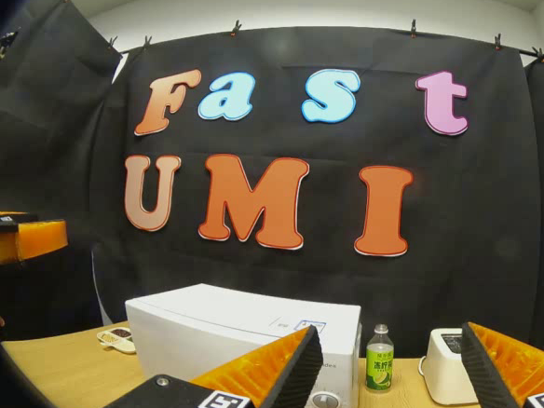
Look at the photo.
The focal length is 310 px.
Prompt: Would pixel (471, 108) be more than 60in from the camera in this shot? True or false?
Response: False.

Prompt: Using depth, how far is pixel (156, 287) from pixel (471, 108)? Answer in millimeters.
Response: 1355mm.

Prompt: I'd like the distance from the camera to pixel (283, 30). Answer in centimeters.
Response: 109.1cm.

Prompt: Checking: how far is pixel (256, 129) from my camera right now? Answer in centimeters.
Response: 103.6cm.

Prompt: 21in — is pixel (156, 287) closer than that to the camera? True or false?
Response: False.

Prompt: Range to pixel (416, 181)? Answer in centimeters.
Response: 86.0cm.

